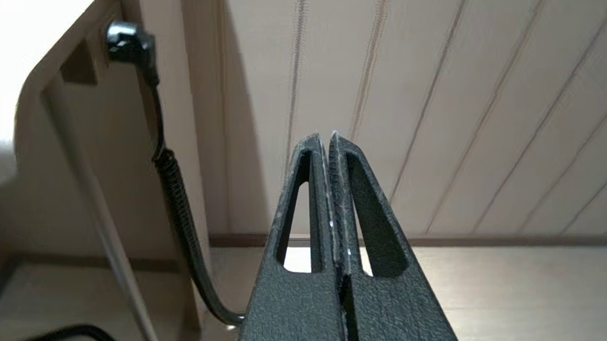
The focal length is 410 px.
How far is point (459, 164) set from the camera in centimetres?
86.8

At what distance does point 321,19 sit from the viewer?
60.2cm

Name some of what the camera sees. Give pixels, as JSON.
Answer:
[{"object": "black cable", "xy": [180, 199]}]

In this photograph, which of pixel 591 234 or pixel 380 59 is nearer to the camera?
pixel 380 59

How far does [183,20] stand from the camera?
0.583m

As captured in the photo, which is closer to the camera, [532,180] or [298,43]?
[298,43]

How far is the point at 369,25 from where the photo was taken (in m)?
0.614

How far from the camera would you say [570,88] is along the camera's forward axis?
2.391ft

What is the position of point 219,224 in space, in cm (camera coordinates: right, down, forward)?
(-20.2, 12.6, 98.6)

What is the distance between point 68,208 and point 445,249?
2.962ft

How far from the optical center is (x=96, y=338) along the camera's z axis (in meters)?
0.883

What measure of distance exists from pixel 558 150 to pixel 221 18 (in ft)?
2.327

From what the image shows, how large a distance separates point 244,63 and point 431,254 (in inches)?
28.03

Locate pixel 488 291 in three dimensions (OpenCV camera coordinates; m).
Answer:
(0.446, 0.291, 1.012)

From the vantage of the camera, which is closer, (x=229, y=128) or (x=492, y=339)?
(x=229, y=128)

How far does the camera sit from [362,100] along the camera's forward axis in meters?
0.723

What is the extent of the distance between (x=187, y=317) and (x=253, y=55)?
1.983ft

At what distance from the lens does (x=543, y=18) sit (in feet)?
2.053
